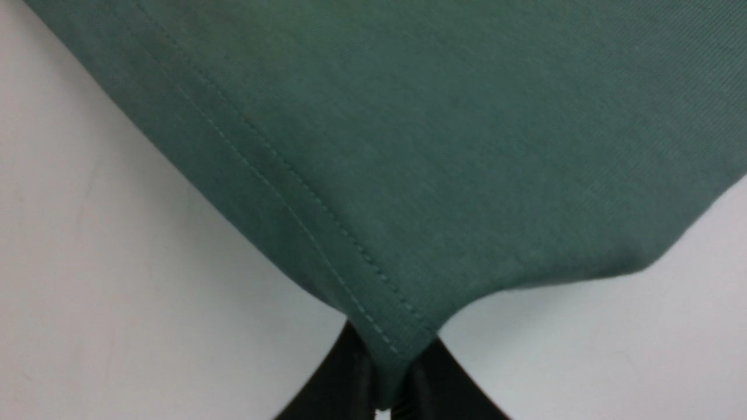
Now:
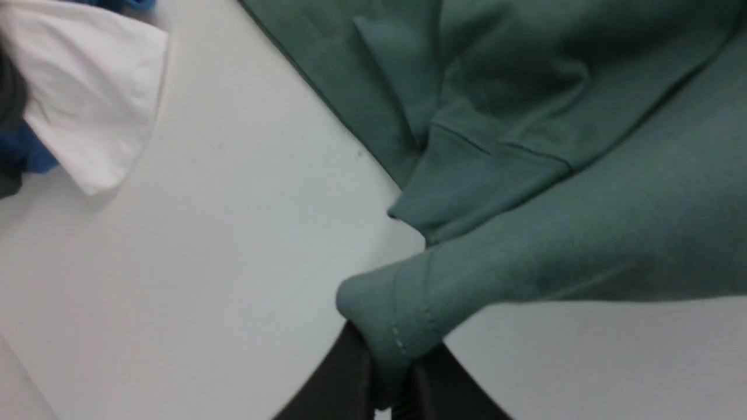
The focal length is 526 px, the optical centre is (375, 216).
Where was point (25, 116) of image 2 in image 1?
out of view
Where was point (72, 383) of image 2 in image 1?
out of view
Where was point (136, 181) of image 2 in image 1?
out of view
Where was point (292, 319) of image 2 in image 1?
out of view
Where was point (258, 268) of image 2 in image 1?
out of view
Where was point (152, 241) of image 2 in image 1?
out of view
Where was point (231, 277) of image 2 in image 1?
out of view
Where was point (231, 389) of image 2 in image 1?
out of view
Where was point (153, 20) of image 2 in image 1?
out of view
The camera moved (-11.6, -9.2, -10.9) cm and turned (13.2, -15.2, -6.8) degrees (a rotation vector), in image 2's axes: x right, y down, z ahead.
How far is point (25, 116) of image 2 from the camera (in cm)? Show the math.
In image 1: out of view, so can't triangulate
Estimated depth: about 37.0 cm
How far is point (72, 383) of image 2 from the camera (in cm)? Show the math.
In image 1: out of view, so can't triangulate
Estimated depth: about 46.5 cm
